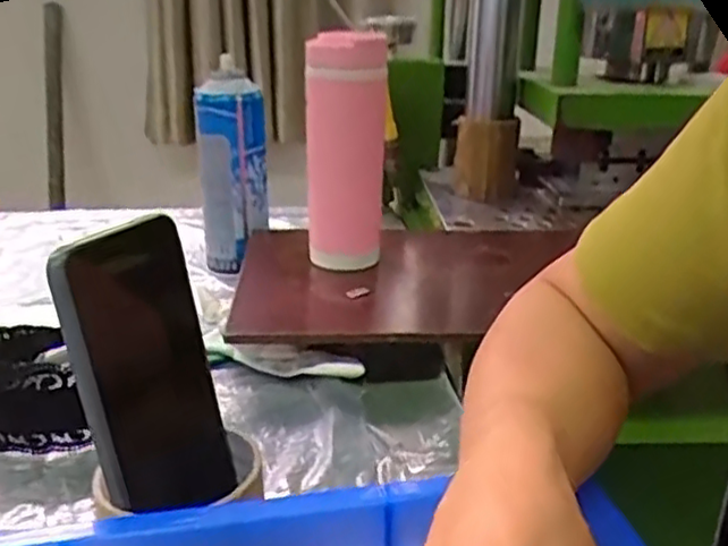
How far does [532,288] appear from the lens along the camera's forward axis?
387 mm

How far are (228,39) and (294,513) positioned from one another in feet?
5.440

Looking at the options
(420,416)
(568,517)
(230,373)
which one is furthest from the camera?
(230,373)

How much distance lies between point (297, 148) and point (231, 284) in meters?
1.183

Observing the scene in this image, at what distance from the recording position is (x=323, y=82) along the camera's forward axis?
0.579 metres

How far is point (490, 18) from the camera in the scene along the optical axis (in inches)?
28.33

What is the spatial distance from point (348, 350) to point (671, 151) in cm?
29.5

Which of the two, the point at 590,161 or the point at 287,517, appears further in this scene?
the point at 590,161

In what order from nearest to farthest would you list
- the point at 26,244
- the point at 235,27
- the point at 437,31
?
the point at 26,244 < the point at 437,31 < the point at 235,27

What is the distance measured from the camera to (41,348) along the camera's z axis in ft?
1.891

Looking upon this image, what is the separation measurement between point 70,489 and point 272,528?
0.601 ft

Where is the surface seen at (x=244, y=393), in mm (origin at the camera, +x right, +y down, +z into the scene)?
(-84, 85, 541)

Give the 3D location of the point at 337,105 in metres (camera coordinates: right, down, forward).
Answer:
(-0.021, -0.131, 0.601)

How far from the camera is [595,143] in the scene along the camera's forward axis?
2.444 feet

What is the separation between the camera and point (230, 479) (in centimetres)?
52.9

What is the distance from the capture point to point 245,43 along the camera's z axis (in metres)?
1.789

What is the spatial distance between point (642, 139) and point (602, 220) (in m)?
0.431

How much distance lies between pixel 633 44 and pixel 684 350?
1.568ft

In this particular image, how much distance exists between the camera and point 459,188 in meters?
0.815

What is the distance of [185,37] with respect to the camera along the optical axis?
1.851 m

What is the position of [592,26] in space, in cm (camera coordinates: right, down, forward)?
(21.1, -22.7, 70.8)

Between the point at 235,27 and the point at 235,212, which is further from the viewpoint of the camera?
the point at 235,27

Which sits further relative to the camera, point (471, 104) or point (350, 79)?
point (471, 104)
